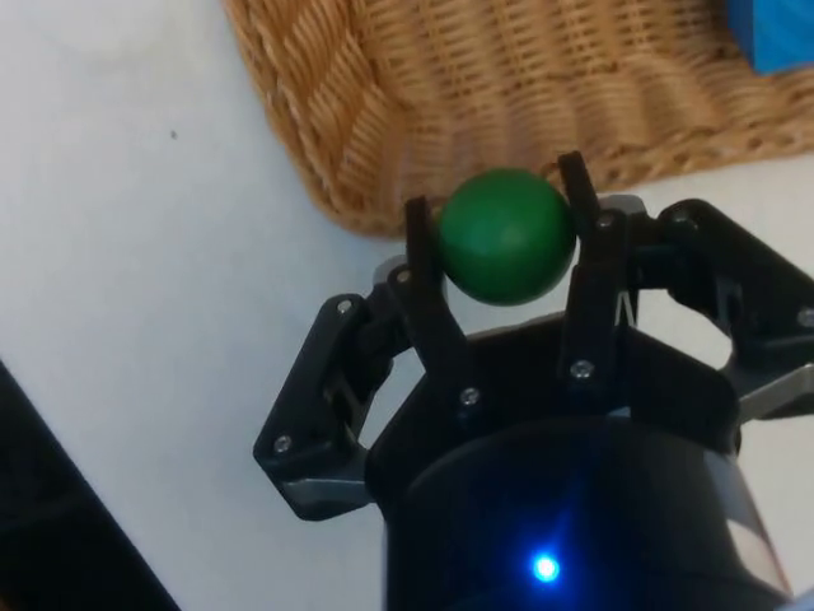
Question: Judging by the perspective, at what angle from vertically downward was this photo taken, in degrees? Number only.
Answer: 33

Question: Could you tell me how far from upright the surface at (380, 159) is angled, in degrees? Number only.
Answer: 27

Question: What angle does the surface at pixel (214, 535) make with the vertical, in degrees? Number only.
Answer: 90

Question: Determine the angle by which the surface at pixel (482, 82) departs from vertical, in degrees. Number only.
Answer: 89

